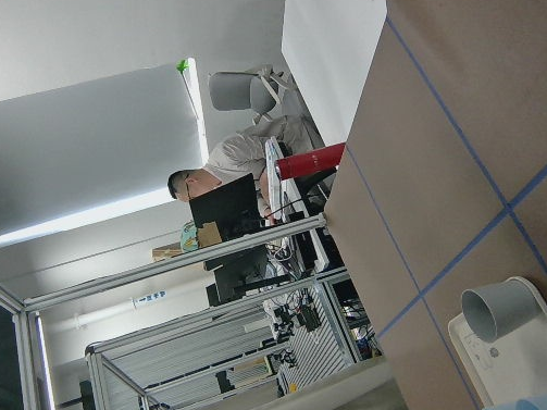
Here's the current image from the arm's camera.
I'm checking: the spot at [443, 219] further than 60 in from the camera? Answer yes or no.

No

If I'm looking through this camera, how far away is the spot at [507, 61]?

The z-distance from the camera to the spot at [507, 61] is 0.629 m.

